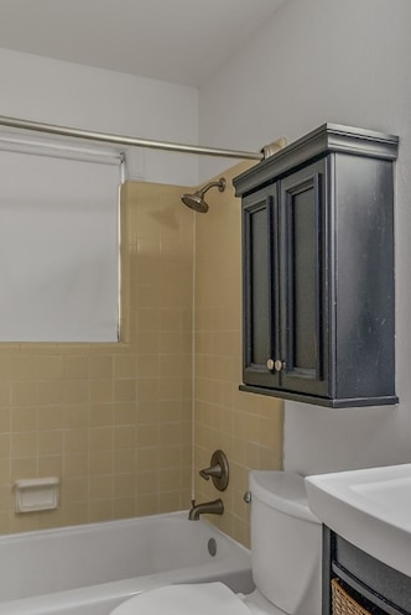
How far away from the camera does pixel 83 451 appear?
2831 mm

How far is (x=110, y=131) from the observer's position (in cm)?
298

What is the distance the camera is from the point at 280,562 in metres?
1.89

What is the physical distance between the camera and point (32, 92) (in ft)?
9.29

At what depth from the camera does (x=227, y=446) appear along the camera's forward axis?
8.83 ft

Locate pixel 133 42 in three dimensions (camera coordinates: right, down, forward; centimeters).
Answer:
(-31, -114, 268)

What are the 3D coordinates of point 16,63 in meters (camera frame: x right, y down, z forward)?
(-0.84, -1.09, 2.80)

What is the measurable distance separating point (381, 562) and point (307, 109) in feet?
5.15

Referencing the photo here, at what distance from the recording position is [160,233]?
3.04 m

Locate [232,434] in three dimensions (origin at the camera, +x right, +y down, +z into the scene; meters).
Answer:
(0.12, 0.55, 2.65)

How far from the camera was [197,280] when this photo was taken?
307 centimetres

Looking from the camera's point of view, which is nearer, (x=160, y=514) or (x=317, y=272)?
(x=317, y=272)

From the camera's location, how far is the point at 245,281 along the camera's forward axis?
6.86 ft

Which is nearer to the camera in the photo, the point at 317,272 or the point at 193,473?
the point at 317,272

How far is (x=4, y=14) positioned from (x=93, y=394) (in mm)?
1629

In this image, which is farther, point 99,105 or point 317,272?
point 99,105

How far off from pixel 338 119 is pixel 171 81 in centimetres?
135

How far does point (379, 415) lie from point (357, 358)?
0.22m

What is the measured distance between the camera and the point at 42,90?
2.85 meters

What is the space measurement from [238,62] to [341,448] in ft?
5.73

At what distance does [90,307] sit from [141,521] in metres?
1.02
